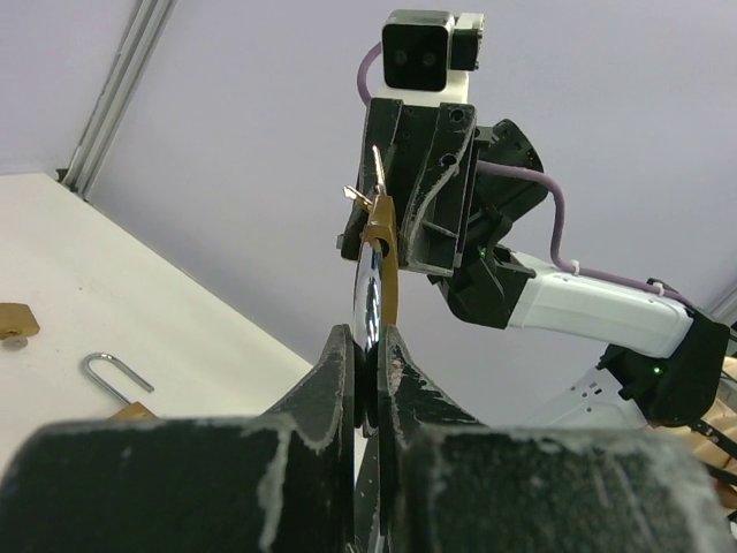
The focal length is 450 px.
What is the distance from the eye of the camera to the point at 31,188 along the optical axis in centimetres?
70.3

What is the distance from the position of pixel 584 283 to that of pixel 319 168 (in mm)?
499

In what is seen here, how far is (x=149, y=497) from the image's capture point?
0.031 m

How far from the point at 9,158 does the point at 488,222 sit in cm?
74.6

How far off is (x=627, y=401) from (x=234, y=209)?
664mm

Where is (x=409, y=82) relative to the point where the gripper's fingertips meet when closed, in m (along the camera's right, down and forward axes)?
(0.024, -0.144, 0.139)

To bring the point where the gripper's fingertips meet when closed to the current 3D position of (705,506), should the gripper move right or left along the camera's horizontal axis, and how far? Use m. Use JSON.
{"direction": "right", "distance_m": 0.025}

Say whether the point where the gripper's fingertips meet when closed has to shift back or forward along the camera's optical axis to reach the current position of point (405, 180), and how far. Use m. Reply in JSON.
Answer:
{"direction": "forward", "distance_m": 0.103}

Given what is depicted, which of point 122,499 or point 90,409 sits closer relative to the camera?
point 122,499

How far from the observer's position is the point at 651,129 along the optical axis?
0.677 m

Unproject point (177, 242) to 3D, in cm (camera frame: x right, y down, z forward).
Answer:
(-36.9, -6.2, 83.5)

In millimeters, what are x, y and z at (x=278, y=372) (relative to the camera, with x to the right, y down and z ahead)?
(-154, 153, 709)

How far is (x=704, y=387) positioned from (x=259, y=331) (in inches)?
24.46

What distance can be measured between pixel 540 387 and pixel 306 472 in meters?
0.843

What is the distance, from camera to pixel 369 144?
10.17 inches

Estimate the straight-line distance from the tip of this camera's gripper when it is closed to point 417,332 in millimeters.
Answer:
675

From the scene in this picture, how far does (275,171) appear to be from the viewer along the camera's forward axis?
773 mm

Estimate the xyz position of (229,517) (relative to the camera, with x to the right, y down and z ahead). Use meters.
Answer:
(-0.010, 0.017, 0.032)

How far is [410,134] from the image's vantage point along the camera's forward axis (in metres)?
0.265

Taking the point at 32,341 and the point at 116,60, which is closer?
the point at 32,341

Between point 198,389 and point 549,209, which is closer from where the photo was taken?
point 198,389

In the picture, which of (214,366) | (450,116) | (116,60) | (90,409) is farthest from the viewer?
(116,60)

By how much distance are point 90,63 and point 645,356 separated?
0.867m

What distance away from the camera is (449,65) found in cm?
28.0

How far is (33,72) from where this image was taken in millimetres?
627

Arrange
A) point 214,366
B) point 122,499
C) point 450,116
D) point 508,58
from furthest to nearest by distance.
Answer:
point 508,58
point 214,366
point 450,116
point 122,499

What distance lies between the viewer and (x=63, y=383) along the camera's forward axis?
0.470 metres
